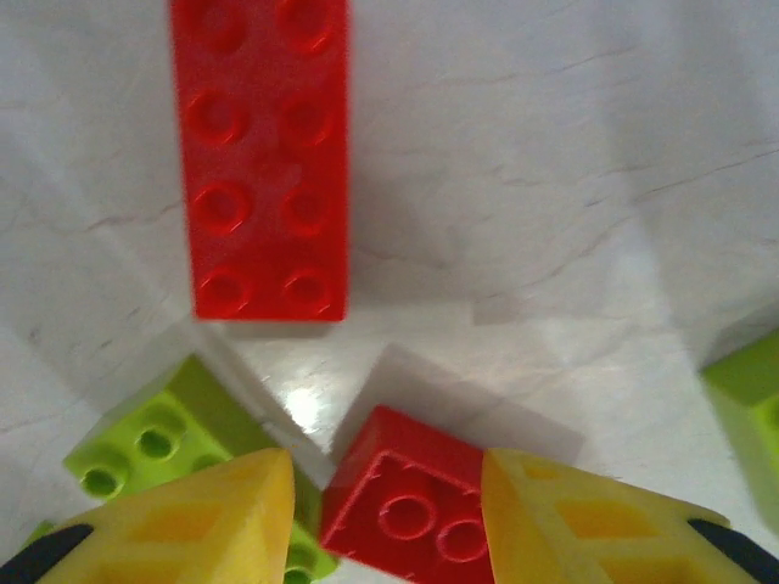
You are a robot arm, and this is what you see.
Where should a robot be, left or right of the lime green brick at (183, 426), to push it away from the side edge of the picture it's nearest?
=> left
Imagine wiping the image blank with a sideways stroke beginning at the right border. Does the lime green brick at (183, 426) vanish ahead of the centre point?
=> no
